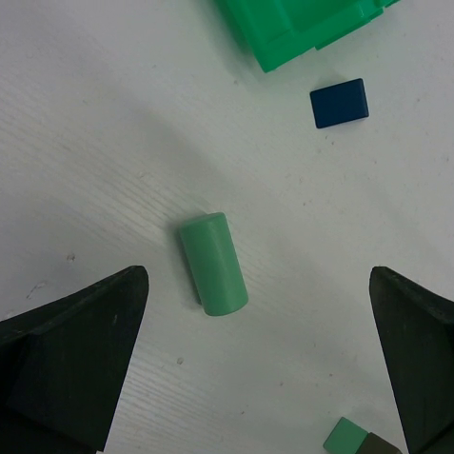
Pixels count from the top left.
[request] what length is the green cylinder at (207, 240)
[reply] About 6.0 centimetres, I think.
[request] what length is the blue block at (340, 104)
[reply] About 4.1 centimetres, I think.
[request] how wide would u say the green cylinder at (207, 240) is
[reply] My estimate is 2.8 centimetres.
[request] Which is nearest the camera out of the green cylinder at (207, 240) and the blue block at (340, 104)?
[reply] That's the green cylinder.
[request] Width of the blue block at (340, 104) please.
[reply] Best guess: 2.8 centimetres.
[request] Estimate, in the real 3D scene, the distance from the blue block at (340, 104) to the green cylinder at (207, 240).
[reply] Looks like 15.4 centimetres.
